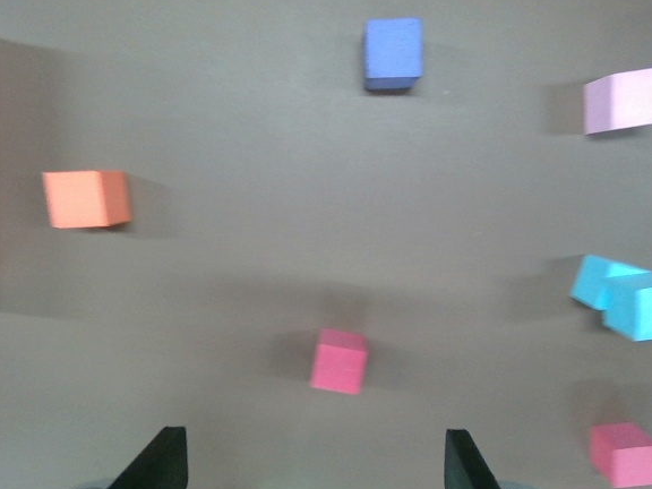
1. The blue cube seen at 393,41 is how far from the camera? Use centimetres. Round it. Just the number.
46
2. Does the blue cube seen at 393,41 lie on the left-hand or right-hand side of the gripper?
right
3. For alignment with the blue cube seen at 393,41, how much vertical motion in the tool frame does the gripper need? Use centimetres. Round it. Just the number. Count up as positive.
28
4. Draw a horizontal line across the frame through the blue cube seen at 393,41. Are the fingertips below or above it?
below
